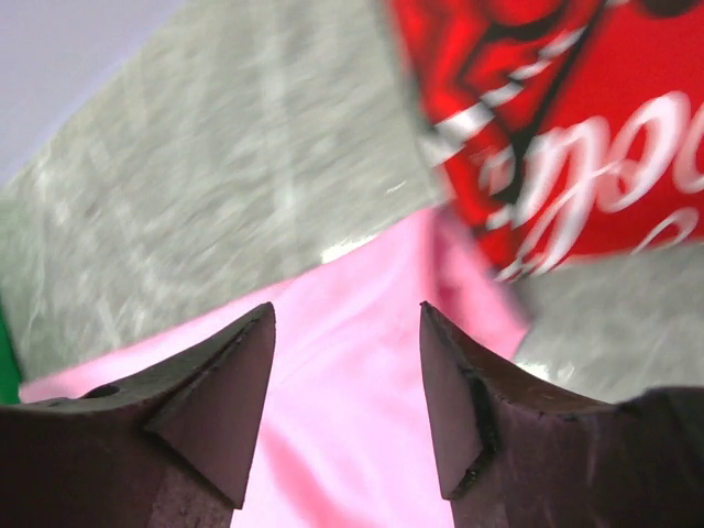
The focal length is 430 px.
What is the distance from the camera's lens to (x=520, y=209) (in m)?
0.177

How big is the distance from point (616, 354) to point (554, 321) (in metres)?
0.028

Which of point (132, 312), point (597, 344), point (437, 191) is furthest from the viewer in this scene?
point (132, 312)

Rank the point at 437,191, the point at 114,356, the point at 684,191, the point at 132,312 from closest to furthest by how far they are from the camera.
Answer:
the point at 684,191 < the point at 437,191 < the point at 132,312 < the point at 114,356

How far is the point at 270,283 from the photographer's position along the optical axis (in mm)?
295

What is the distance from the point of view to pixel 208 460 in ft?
0.284

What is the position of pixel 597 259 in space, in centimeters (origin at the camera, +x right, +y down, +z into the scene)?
(10.2, -0.1, 18.5)

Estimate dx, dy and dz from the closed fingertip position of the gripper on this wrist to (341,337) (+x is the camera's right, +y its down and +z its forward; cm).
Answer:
(-0.7, 2.8, 11.9)

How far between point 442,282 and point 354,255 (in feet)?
0.195

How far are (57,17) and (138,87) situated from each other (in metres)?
0.062

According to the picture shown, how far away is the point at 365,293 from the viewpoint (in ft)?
0.832

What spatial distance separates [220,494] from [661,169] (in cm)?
16.7

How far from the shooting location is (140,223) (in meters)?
0.366

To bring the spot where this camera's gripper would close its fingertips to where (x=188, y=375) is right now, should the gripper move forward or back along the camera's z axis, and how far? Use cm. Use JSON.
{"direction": "back", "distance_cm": 6.4}

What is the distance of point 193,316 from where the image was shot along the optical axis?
0.349 metres

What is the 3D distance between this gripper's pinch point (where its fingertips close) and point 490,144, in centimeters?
9.1

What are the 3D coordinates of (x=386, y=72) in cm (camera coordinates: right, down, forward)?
(1.3, -9.8, 22.2)

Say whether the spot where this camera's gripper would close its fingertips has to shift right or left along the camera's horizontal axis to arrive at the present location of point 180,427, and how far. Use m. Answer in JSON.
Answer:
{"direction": "left", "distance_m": 0.025}

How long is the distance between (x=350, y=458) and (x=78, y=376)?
1.206 ft

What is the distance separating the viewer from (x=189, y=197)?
324mm

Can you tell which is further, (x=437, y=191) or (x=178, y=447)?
(x=437, y=191)

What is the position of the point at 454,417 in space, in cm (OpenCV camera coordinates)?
(2.0, 3.2, 9.0)

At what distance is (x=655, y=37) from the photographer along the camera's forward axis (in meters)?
0.142

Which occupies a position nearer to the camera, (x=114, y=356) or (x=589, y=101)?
(x=589, y=101)

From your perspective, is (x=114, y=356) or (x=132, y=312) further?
(x=114, y=356)

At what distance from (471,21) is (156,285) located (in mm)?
318

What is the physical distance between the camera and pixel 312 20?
239mm
